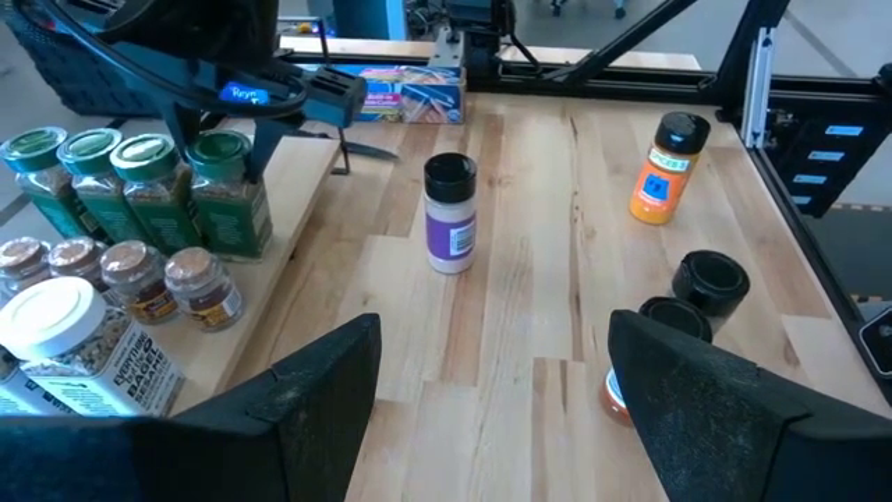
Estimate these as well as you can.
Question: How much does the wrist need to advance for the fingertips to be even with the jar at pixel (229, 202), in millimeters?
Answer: 238 mm

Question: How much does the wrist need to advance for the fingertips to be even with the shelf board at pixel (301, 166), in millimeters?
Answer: 402 mm

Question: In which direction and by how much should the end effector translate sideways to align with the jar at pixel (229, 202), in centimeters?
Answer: Left: 17.8 cm

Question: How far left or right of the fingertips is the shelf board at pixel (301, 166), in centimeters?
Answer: Left: 17.4 cm

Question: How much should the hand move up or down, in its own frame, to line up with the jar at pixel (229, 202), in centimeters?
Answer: Down: 2.4 cm

